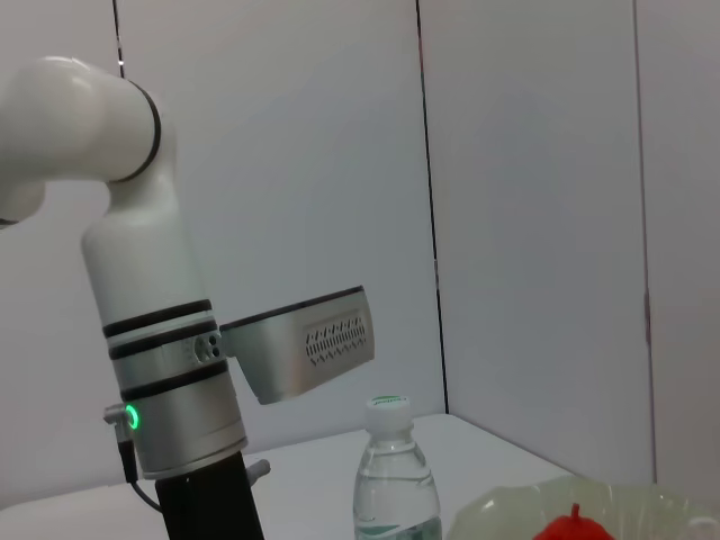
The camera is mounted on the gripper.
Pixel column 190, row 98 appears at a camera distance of 86.5 centimetres.
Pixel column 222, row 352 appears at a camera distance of 37.3 centimetres.
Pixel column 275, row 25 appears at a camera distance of 89.5 centimetres.
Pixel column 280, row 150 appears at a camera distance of 90.9 centimetres.
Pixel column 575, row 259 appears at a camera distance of 71.8 centimetres.
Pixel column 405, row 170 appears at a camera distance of 97.3 centimetres.
